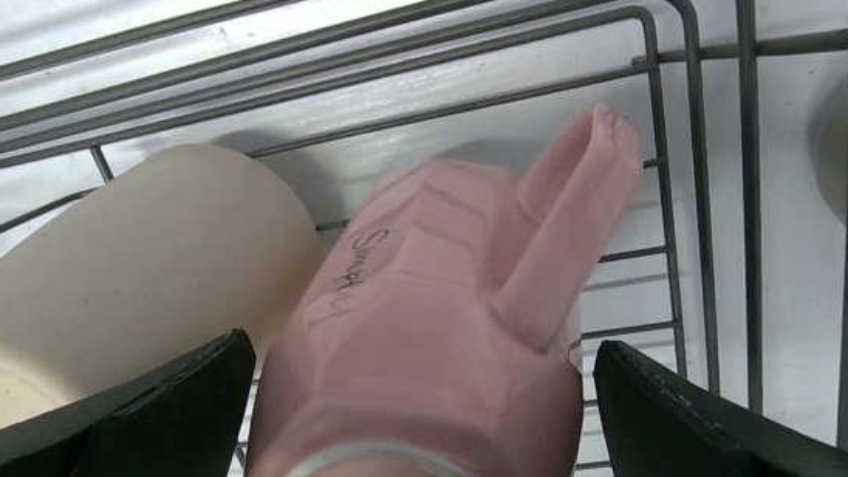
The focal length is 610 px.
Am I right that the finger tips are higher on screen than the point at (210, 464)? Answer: Yes.
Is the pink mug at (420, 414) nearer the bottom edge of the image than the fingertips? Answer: Yes.
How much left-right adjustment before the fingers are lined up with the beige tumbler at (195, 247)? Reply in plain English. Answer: Compared with the fingertips, the beige tumbler at (195, 247) sits off to the side by 62 millimeters to the left.
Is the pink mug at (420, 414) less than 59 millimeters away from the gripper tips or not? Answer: yes
